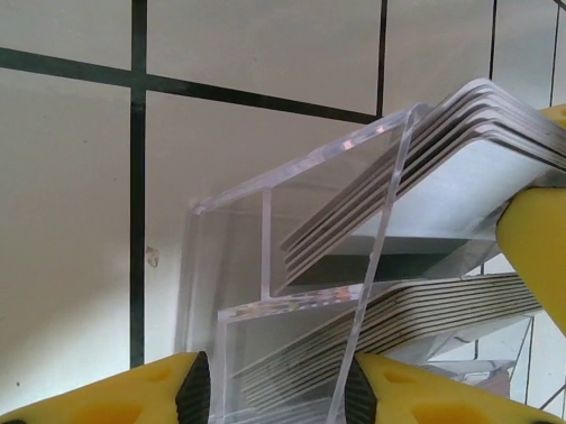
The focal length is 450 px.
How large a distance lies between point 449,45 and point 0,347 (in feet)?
0.69

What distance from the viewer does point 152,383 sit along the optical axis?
0.08 metres

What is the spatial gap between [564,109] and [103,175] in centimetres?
15.2

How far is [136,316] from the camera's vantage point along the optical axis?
0.11 metres

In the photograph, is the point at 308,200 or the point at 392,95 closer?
the point at 308,200

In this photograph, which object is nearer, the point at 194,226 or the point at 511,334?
the point at 194,226

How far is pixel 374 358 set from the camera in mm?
85

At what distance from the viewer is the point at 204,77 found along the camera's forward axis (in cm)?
12.0

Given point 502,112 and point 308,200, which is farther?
point 308,200

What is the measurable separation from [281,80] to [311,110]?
0.64 inches

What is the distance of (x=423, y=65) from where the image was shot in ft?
0.64

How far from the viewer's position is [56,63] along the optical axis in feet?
0.31

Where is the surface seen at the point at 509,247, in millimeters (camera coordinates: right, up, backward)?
(53, -8, -104)

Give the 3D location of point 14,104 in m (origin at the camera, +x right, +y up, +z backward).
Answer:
(-0.056, 0.022, -0.090)

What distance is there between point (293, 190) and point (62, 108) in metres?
0.07

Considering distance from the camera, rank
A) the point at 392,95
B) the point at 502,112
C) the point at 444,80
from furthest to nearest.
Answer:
the point at 444,80, the point at 392,95, the point at 502,112

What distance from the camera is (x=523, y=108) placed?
0.277 feet

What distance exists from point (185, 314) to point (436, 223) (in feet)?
0.23

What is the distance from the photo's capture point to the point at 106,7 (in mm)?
101

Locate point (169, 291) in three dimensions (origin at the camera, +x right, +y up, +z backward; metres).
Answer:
(-0.031, -0.021, -0.118)

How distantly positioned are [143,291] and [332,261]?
0.168ft

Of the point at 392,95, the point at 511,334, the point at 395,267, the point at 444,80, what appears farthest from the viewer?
the point at 511,334

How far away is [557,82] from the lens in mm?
315
